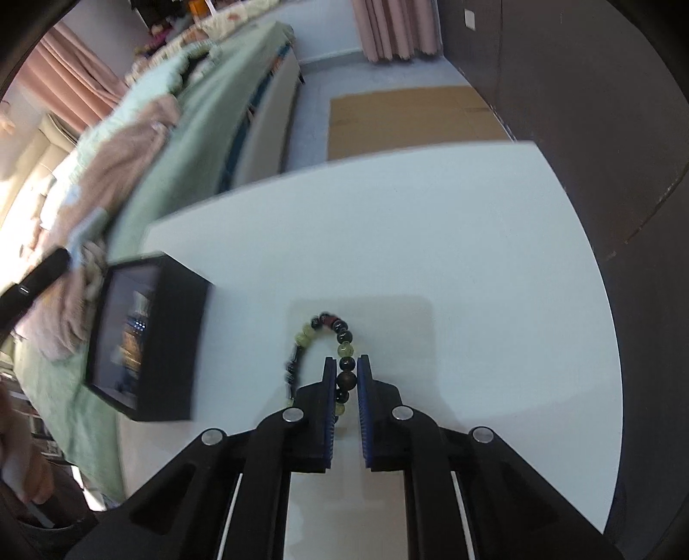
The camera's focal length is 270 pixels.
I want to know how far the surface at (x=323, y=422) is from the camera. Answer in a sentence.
Seen from the camera, the surface at (x=323, y=422) lies at a depth of 0.079m.
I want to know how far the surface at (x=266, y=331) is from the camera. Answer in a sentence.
Seen from the camera, the surface at (x=266, y=331) lies at a depth of 0.178m.
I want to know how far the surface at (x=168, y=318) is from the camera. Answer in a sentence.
Seen from the camera, the surface at (x=168, y=318) lies at a depth of 0.155m.
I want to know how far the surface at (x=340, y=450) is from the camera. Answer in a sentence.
Seen from the camera, the surface at (x=340, y=450) lies at a depth of 0.141m.
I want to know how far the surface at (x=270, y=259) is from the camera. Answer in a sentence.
Seen from the camera, the surface at (x=270, y=259) lies at a depth of 0.197m.
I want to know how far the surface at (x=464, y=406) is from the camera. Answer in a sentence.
Seen from the camera, the surface at (x=464, y=406) lies at a depth of 0.132m.
